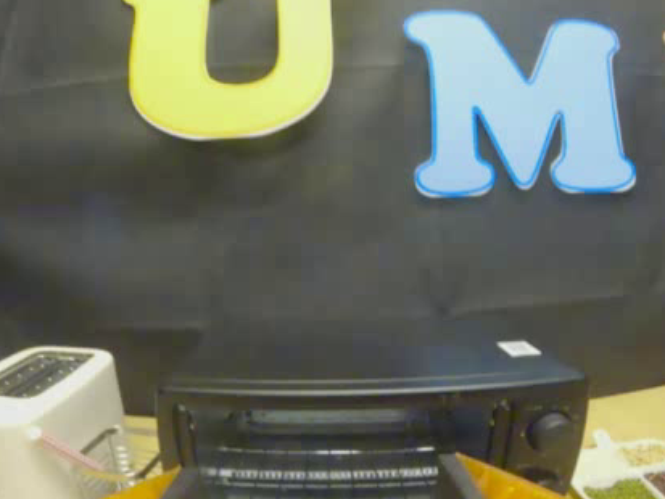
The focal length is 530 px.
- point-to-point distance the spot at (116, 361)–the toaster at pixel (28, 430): 0.364 metres
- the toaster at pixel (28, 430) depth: 0.362 metres
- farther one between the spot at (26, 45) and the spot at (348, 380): the spot at (26, 45)
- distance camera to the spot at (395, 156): 0.719 metres
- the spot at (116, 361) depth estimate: 0.720 metres
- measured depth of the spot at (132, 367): 0.722 metres
